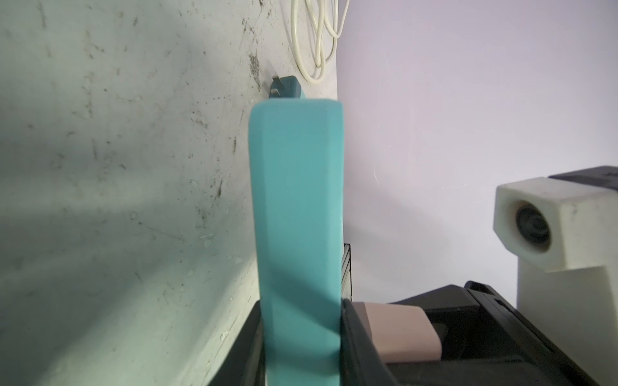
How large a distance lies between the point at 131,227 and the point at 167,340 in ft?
0.20

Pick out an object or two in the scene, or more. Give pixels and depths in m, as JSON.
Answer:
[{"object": "pink plug", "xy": [397, 332], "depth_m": 0.105}]

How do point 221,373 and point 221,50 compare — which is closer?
point 221,373

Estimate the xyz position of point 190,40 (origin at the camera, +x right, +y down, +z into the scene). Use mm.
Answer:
(-67, -82, 127)

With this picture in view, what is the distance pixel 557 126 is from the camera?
0.46 metres

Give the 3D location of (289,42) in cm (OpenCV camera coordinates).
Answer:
(-1.7, -16.1, 25.4)

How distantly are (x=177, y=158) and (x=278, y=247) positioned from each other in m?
0.08

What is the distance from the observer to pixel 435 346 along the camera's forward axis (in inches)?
4.01

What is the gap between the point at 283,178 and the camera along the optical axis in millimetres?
67

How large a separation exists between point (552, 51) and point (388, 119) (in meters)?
0.33

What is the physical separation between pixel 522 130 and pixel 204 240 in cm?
66.1

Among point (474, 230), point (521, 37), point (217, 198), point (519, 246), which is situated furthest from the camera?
point (474, 230)

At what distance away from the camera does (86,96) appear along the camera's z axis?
0.273 feet

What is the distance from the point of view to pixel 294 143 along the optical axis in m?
0.07

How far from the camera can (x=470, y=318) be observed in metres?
0.13

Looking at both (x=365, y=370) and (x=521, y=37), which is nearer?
(x=365, y=370)

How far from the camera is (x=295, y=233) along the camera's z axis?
0.07 m

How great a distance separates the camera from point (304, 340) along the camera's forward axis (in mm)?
79
